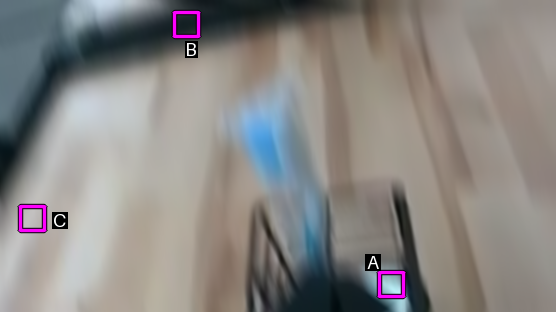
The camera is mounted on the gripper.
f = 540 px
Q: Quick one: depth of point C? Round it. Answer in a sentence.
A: The depth is 0.52 m.
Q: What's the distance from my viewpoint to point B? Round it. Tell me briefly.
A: Roughly 0.70 m.
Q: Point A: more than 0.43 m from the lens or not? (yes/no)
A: no
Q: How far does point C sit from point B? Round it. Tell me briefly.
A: Roughly 0.32 m.
